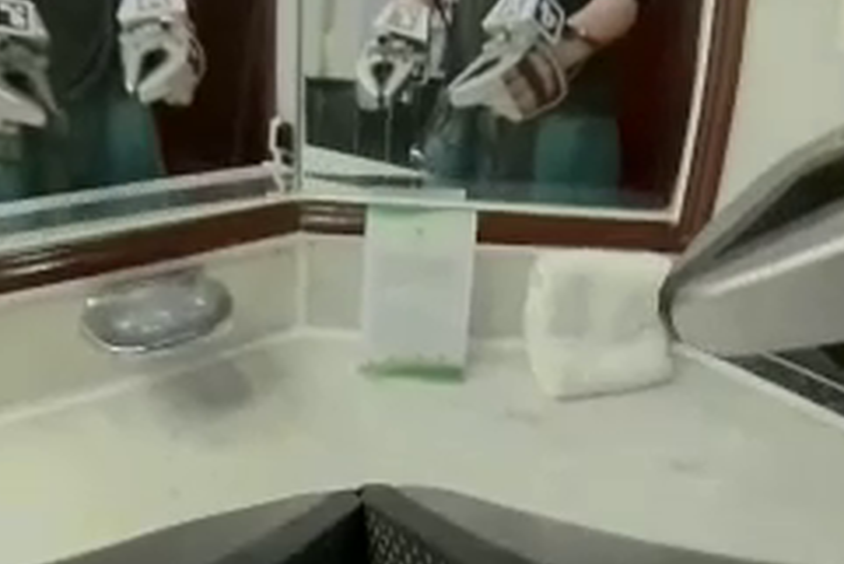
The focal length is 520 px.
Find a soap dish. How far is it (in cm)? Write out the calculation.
Position in the image: (159, 320)
Endpoints: (86, 327), (230, 295)
Span in the image = sqrt((230 - 86)**2 + (327 - 295)**2) = 148 px
Real span ~ 10.7 cm
Distance from the camera = focal length * real span / span in the image = 520 * 10.7 / 148 = 37.6 cm
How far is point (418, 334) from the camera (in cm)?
43.8
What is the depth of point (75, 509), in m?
0.291
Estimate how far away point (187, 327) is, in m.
0.358
